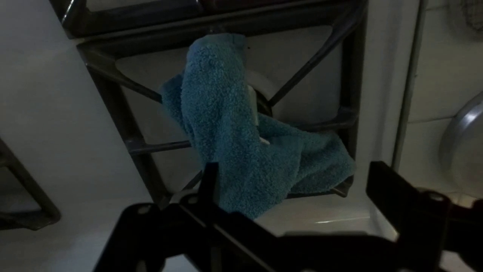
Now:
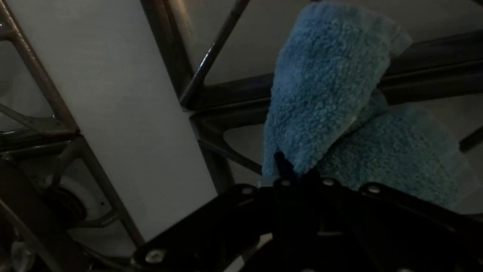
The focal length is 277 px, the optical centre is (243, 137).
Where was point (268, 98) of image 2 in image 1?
[157, 26]
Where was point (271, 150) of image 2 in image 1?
moved
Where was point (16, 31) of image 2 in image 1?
out of view
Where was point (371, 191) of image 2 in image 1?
on the gripper
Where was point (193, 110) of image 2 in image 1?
[79, 37]
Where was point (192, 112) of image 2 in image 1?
[80, 40]
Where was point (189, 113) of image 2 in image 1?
[76, 41]
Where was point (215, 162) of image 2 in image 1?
[111, 95]
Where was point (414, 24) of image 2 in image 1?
out of view
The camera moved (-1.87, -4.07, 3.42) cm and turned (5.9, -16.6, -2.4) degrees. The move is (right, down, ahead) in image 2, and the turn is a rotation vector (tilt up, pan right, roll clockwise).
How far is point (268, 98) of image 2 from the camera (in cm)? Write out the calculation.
In image 1: (157, 26)
Lens distortion: small
With the camera's turn undone = (157, 26) rotated by (-5.9, 16.6, 2.4) degrees = (245, 60)
Disparity in y = 60 − 98 = -38 px
Pixels from centre = 60 − 137 = -77 px
Depth = (focal length × move down − pixels from centre × move ahead) ÷ disparity = (277 × (-4.07) − (-77) × 3.42) ÷ (-38) = (-1127.39 − (-263.34)) ÷ (-38) = -864.05 ÷ (-38) = 22.7 cm
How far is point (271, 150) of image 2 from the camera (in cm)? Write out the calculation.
In image 1: it moved, so can't triangulate
Estimated depth ≈ 14.8 cm
